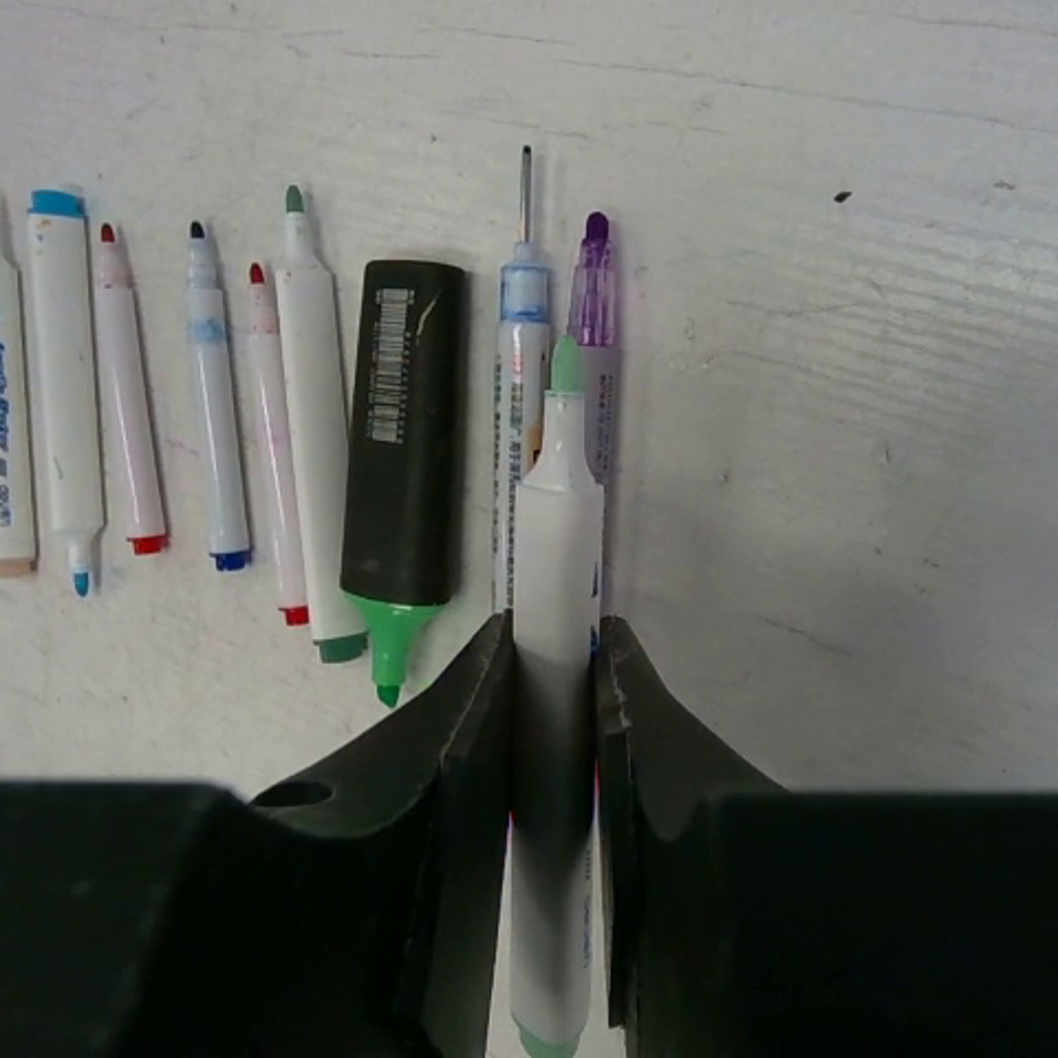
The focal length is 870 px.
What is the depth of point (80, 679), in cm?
26.7
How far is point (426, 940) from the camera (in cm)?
6.5
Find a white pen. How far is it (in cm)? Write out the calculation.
Position in the image: (230, 545)
Endpoints: (194, 221), (232, 570)
Span in pixels = √((232 − 194)² + (570 − 221)²) = 351 px
True span ≈ 8.7 cm
Distance from the camera = focal length × true span ÷ span in pixels = 870 × 8.7 ÷ 351 = 21.6 cm
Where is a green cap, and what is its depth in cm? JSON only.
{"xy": [397, 622], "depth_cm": 19.3}
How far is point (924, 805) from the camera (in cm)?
3.4
